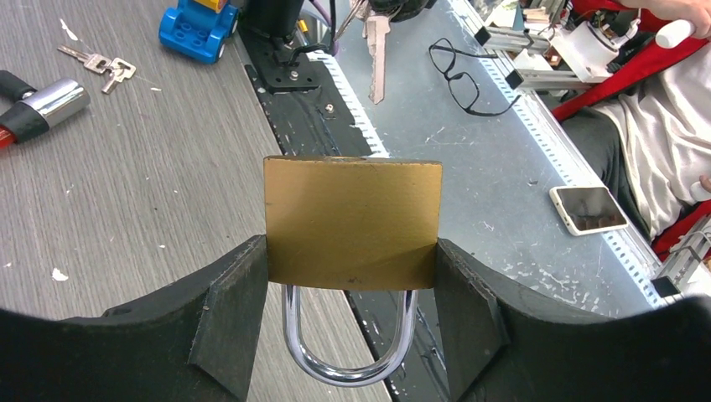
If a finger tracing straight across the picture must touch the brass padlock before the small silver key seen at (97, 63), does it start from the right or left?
Right.

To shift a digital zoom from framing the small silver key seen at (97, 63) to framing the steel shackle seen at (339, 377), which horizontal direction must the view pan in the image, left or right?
Right.

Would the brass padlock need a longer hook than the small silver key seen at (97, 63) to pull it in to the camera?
No.

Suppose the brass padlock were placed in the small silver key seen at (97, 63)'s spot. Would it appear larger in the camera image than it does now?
No.

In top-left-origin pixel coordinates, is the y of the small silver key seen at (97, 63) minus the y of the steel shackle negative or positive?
Negative.

